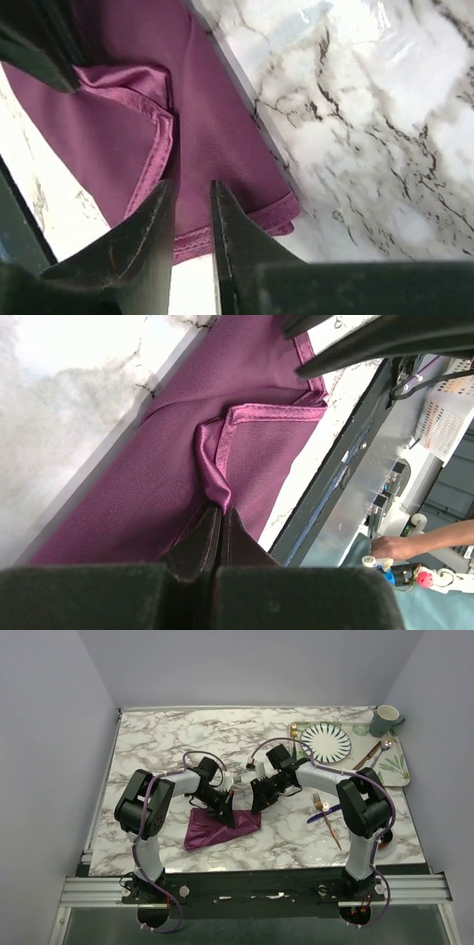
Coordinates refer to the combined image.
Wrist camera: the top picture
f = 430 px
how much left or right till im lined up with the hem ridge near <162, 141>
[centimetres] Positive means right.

-1.3

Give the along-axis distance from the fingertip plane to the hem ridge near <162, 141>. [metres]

0.029

